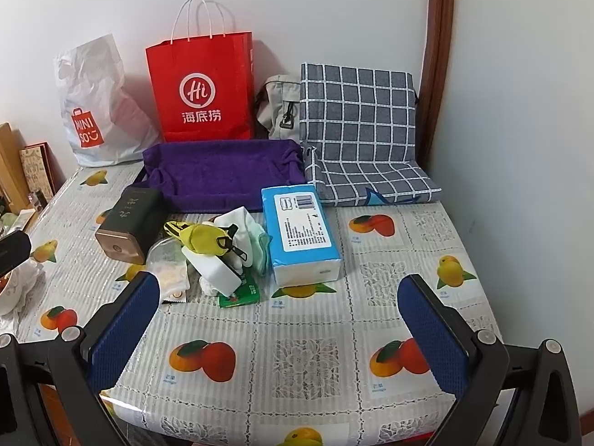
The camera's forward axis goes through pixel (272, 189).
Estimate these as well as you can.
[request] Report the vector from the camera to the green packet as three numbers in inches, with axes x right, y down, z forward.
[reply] (-1.7, 5.3, 14.1)
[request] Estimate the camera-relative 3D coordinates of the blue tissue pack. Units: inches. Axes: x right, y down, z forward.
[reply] (1.3, 3.1, 13.9)
